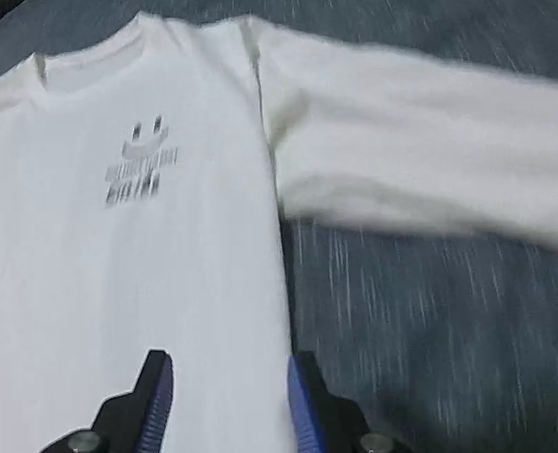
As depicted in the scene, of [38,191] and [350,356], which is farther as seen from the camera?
[38,191]

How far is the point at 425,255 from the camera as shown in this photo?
213mm

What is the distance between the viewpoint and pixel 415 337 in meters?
0.19

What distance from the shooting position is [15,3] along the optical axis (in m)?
0.71

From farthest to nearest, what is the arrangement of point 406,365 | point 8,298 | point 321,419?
point 8,298
point 406,365
point 321,419

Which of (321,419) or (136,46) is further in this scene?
(136,46)

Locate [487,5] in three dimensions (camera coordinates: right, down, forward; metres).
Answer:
(0.192, -0.200, 0.310)

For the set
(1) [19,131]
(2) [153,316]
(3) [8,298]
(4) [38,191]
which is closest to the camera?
(2) [153,316]

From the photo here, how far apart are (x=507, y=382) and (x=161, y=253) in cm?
20.6

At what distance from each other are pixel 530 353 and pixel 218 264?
17.3cm

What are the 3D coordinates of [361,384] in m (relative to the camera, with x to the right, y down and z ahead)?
(0.040, 0.073, 0.186)

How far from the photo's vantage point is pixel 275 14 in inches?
14.97

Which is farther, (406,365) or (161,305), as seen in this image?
(161,305)

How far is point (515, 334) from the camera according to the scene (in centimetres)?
17.6

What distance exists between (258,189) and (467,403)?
0.547 ft

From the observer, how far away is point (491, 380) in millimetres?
169

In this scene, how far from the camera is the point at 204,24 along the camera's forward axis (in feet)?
1.34

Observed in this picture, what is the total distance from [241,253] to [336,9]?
0.26 meters

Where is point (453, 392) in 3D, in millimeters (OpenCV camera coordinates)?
(82, 74, 172)

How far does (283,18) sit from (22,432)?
408 millimetres

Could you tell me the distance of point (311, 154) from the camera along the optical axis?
25.6 cm

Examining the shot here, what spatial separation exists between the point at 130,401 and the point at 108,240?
19.6 centimetres

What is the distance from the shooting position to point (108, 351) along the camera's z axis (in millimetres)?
227
